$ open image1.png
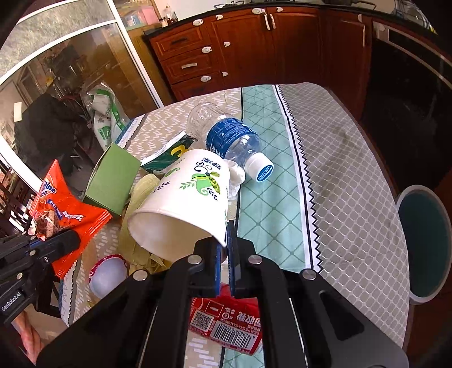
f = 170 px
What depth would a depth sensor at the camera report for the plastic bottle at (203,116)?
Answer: 244 mm
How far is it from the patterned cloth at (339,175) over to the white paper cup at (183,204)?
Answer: 200 mm
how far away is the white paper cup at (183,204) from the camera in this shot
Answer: 95 mm
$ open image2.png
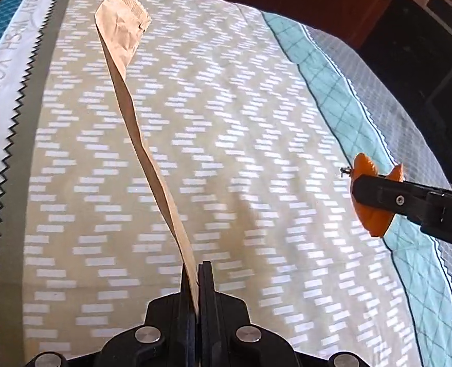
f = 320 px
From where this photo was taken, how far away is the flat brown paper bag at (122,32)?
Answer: 128 mm
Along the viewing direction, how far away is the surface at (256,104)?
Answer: 298 mm
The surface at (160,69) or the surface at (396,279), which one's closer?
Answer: the surface at (396,279)
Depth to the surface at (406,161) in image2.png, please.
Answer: 353 mm
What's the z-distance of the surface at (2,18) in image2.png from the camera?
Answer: 251 mm
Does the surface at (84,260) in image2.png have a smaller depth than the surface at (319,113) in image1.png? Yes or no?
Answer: yes
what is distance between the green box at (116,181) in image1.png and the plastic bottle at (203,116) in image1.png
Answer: 159 mm
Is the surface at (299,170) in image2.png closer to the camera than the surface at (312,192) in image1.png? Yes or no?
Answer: no
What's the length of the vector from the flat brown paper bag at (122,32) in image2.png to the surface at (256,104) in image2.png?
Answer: 187 mm
